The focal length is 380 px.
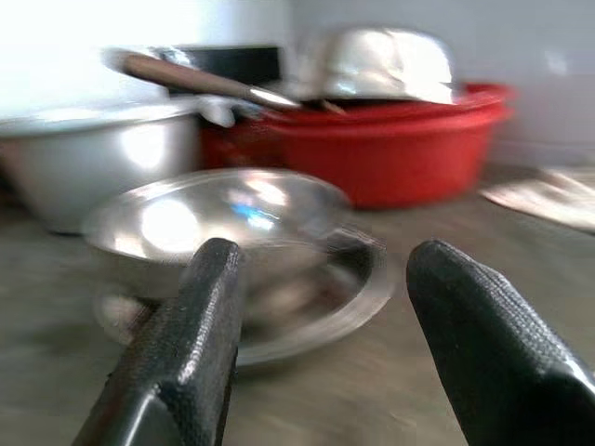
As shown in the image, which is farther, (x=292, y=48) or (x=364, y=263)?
(x=292, y=48)

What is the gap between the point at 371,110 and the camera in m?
0.340

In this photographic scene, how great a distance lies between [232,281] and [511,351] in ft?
0.173

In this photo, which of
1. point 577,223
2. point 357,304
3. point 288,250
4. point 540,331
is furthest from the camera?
point 577,223

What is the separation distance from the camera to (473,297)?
7.1 centimetres

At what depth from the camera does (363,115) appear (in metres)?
0.339

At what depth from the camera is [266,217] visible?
0.258 metres

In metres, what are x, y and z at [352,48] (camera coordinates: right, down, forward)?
(0.054, -0.175, 0.388)

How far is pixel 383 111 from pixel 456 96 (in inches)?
3.47

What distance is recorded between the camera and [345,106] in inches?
14.02

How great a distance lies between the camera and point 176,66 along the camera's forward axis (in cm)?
27.3

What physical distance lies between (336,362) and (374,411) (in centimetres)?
3.3

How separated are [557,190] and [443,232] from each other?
15.5 centimetres

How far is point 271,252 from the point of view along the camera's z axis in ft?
0.589

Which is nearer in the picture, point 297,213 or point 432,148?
point 297,213

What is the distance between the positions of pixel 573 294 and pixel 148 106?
376 millimetres

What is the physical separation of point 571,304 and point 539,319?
0.205 metres

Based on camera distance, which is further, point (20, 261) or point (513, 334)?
point (20, 261)

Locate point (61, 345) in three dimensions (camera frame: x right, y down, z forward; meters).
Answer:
(-0.142, 0.075, 0.223)

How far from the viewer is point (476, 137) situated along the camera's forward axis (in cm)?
36.8

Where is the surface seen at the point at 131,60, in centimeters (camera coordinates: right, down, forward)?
(-11.4, -10.6, 25.2)

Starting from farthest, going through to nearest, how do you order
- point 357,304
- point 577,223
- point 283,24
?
1. point 283,24
2. point 577,223
3. point 357,304

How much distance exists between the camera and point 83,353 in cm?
21.5
